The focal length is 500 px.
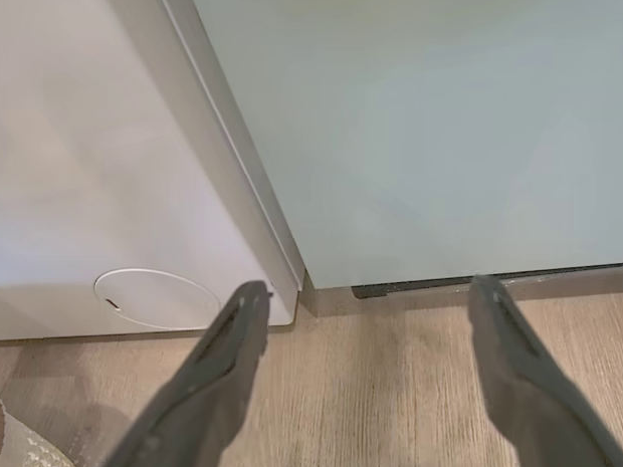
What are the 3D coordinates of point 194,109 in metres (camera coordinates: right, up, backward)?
(-0.069, 0.073, -0.296)

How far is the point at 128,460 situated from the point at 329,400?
416 millimetres

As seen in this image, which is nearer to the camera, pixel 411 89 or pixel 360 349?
pixel 411 89

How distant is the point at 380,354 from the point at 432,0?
34.2cm

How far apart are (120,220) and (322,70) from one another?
198mm

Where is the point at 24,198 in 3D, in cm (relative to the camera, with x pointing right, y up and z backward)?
(-19.9, 2.5, -35.9)

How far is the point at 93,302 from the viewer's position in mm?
476

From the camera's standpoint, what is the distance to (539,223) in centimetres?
34.8

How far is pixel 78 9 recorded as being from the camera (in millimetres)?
237

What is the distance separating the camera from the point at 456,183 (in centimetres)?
32.1

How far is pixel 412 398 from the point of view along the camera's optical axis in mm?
442

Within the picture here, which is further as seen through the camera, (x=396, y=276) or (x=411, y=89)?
(x=396, y=276)

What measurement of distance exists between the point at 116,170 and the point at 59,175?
40 mm

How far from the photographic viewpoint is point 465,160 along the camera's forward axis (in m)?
0.30

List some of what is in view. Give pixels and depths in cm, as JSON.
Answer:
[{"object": "washing machine", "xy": [22, 104], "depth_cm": 28.9}]

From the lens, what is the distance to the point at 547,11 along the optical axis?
0.22m

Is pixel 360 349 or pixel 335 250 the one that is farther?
pixel 360 349

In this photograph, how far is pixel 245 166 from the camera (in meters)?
0.32
